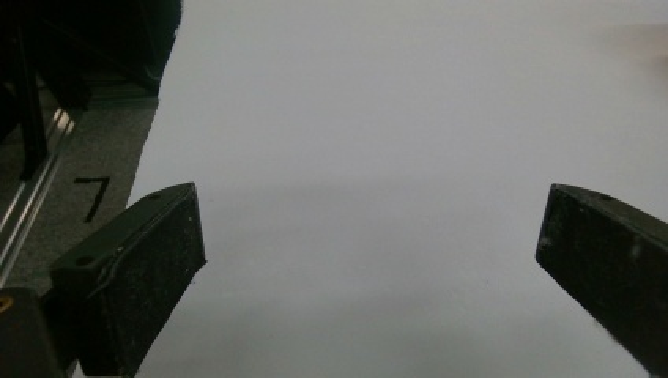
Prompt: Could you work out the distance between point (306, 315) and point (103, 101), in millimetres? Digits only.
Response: 1333

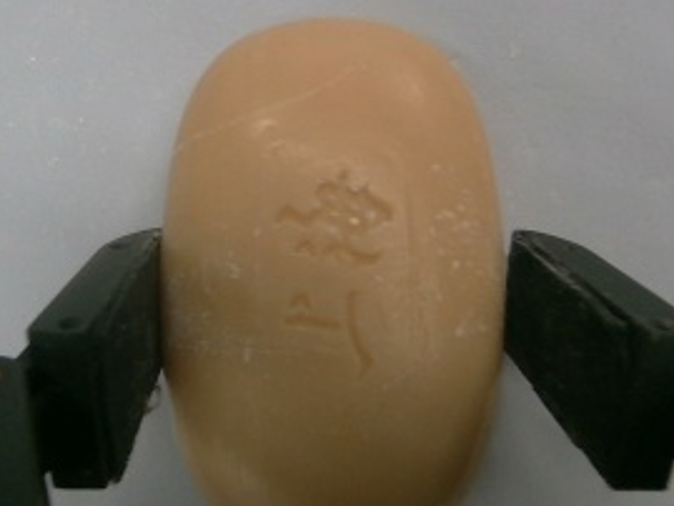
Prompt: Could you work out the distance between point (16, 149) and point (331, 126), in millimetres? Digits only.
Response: 71

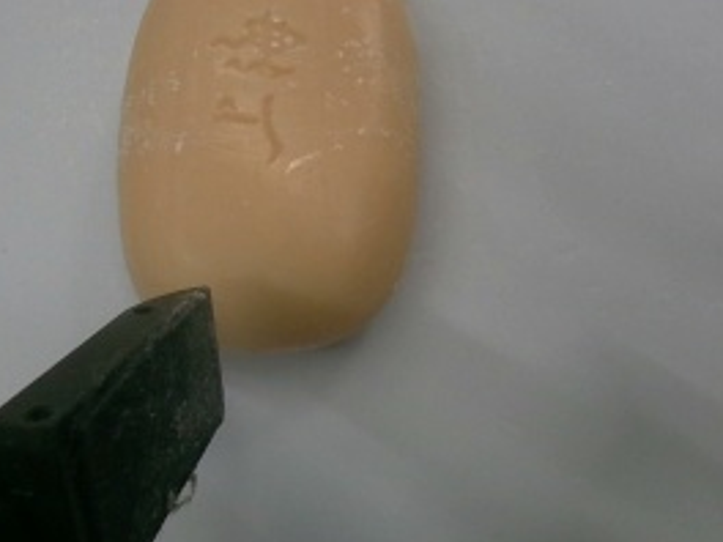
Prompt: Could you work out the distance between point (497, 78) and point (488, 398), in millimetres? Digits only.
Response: 71

